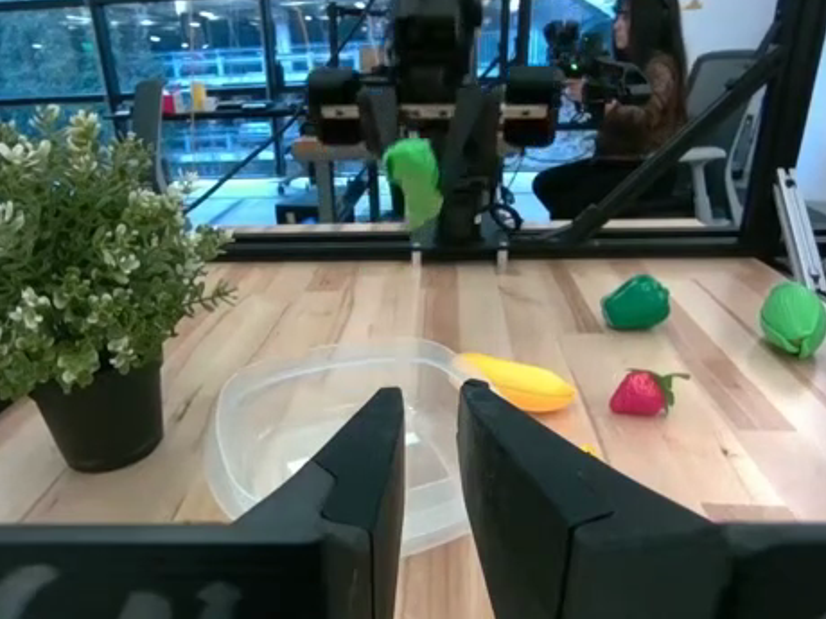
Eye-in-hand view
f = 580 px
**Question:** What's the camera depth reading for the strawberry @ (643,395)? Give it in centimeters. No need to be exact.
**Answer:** 41

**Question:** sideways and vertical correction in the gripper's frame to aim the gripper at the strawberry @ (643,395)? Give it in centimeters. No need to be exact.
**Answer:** 18 right / 14 down

